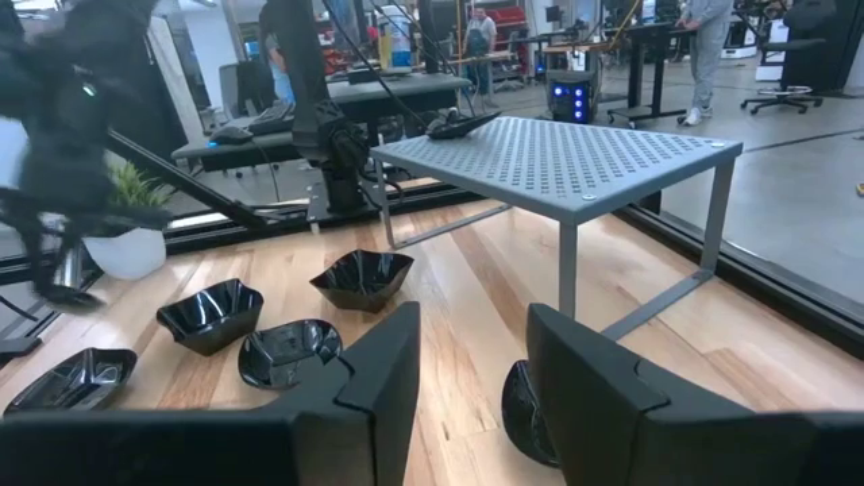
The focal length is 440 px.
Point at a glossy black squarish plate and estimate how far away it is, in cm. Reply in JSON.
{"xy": [361, 281], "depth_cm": 49.4}
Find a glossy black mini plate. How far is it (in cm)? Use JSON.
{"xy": [286, 351], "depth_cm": 38.8}
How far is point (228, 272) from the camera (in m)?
0.58
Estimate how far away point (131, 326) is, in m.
0.48
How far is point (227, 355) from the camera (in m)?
0.41
